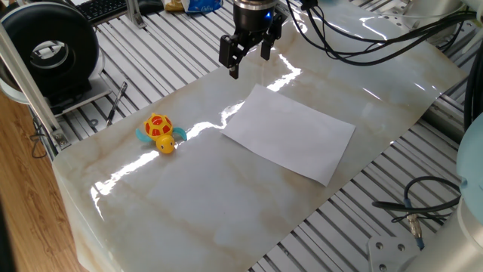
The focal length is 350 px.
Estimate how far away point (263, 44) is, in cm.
74.8
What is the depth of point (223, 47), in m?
0.658
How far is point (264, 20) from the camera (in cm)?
62.8
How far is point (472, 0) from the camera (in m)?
0.361
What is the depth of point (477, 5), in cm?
36.1
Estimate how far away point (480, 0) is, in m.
0.352
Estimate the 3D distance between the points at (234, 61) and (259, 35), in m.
0.071
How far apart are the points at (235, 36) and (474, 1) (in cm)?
38.6
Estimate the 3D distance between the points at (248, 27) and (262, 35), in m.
0.052
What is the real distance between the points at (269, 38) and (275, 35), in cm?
3.1
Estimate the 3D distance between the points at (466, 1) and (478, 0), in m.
0.020
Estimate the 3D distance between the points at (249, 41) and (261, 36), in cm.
4.1
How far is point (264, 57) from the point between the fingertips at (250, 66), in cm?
4.2
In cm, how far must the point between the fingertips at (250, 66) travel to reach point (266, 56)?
4.3
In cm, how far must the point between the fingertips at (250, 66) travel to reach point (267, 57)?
4.4
